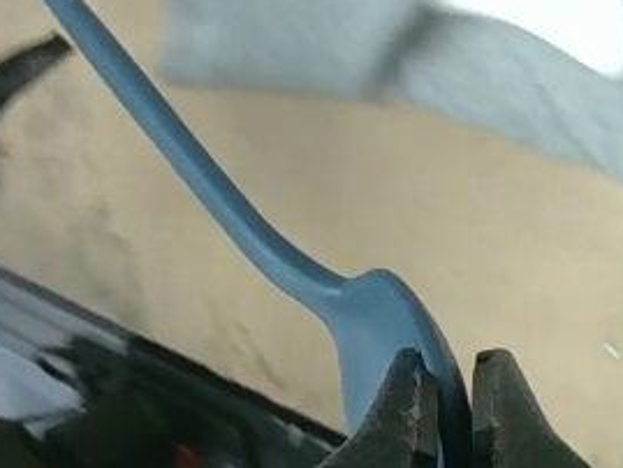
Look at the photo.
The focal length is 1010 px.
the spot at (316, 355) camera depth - 48.1 cm
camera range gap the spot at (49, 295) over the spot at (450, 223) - 35.0 cm
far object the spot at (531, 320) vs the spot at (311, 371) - The spot at (311, 371)
